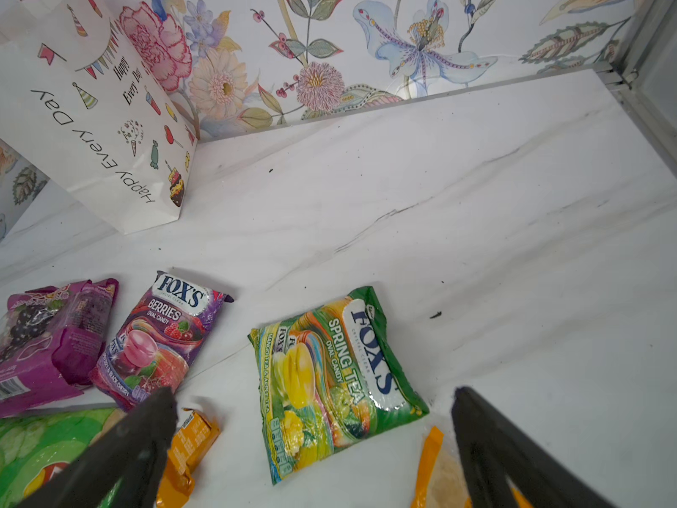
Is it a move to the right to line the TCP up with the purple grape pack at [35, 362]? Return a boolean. false
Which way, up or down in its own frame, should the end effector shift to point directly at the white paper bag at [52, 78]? up
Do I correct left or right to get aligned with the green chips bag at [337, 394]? right
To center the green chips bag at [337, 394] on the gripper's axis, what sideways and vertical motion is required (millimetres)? 25 mm to the right / 136 mm down
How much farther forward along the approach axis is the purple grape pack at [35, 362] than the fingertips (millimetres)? 169 mm
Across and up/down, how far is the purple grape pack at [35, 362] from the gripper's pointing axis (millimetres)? 308 mm to the left / 172 mm down
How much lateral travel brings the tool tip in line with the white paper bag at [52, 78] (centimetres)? 28.8 cm to the left
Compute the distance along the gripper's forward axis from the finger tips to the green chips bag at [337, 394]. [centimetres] 10.3 cm
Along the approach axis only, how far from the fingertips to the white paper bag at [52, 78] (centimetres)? 30.4 cm
